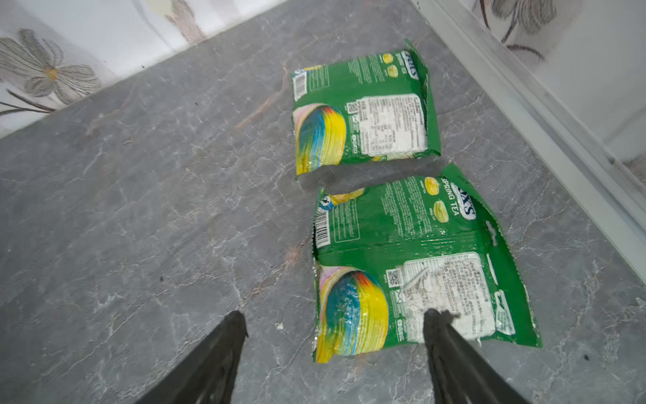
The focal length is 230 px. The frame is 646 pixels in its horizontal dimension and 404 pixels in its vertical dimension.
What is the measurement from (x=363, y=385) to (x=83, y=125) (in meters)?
0.480

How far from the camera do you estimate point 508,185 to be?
209 mm

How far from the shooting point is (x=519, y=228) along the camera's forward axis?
0.196 m

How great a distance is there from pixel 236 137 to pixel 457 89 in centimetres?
25.9

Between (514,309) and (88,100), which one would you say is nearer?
(514,309)

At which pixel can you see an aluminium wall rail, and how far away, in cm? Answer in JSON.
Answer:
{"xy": [524, 104], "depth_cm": 24.9}

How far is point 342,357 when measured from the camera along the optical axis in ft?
0.617

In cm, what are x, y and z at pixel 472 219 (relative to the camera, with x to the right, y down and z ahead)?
(11.3, 1.9, 18.4)

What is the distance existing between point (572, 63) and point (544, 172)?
13.7 cm

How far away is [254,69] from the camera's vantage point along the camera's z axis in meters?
0.312

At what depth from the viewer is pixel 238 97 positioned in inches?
11.82

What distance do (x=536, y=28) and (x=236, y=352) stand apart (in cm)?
40.4

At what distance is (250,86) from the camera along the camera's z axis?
0.303 m

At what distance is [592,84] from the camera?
0.236 m

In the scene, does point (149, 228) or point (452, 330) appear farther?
point (149, 228)

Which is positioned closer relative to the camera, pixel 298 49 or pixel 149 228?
pixel 149 228

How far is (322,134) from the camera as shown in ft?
0.720

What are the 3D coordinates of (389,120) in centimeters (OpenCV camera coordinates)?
(5.5, -6.6, 21.8)
